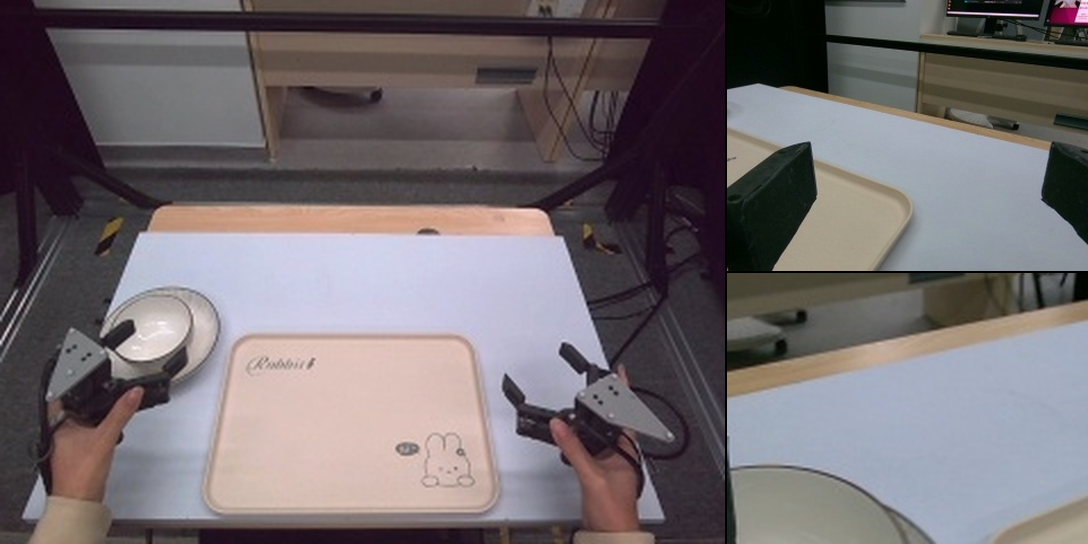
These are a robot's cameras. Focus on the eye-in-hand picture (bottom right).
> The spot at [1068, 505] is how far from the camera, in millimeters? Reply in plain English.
The distance between the lens and the spot at [1068, 505] is 267 mm.
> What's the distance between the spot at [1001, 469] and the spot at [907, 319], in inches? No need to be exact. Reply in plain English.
Between the spot at [1001, 469] and the spot at [907, 319], the distance is 71 in.
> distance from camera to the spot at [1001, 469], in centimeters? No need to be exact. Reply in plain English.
From where the picture was taken, the spot at [1001, 469] is about 32 cm away.
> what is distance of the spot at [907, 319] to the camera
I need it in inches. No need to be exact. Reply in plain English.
Relative to the camera, the spot at [907, 319] sits at a depth of 81 in.
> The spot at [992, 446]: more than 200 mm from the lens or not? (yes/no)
yes
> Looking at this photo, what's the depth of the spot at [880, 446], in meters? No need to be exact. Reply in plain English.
In camera coordinates, the spot at [880, 446] has a depth of 0.34 m.
